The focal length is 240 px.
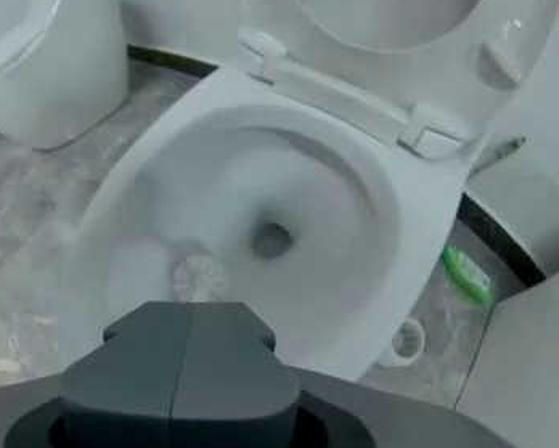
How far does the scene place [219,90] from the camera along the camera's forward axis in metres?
0.311

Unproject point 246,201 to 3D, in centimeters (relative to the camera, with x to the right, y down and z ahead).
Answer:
(-5.8, -4.1, 44.0)

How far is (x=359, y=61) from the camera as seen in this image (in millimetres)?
276

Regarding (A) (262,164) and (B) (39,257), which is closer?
(A) (262,164)

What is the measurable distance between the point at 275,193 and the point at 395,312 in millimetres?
287

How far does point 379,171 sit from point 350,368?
21.3cm

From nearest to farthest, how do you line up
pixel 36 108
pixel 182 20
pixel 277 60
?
pixel 277 60 < pixel 36 108 < pixel 182 20

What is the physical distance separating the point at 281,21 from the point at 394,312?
353mm

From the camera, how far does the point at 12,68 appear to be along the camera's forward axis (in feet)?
1.149

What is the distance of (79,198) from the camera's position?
61.2cm

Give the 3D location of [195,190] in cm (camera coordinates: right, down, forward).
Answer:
(-12.4, -5.3, 35.0)

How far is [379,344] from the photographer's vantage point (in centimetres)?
20.9

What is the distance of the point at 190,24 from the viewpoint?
73.3cm

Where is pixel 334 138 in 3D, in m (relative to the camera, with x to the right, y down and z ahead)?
(0.074, -0.108, 0.321)

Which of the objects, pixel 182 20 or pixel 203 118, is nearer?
pixel 203 118

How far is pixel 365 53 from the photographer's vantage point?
0.266m

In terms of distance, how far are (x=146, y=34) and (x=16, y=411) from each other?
4.266 feet

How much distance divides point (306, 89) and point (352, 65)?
64 mm

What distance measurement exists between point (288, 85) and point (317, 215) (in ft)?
0.696

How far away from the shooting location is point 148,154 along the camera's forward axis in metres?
0.244

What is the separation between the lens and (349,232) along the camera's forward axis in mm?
385

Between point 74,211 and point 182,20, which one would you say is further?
point 182,20

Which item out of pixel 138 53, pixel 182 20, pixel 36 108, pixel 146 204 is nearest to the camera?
pixel 146 204
